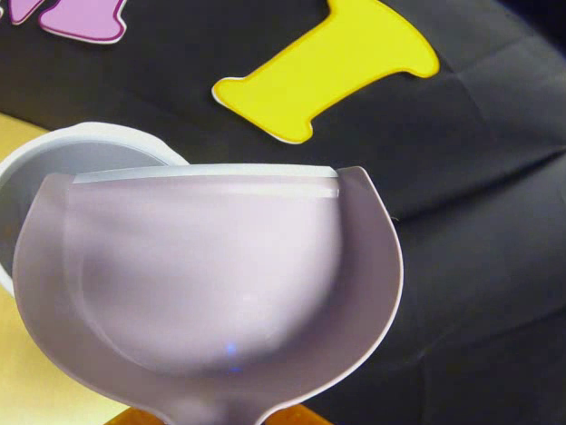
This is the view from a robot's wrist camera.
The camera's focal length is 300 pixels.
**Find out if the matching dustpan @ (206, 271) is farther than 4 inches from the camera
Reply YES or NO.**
YES

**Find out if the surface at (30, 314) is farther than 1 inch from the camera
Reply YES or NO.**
YES

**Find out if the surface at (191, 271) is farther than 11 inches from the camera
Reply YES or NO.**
NO

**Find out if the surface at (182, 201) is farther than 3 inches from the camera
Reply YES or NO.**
YES

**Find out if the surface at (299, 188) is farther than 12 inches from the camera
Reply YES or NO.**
NO

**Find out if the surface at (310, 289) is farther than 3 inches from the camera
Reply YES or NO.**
YES

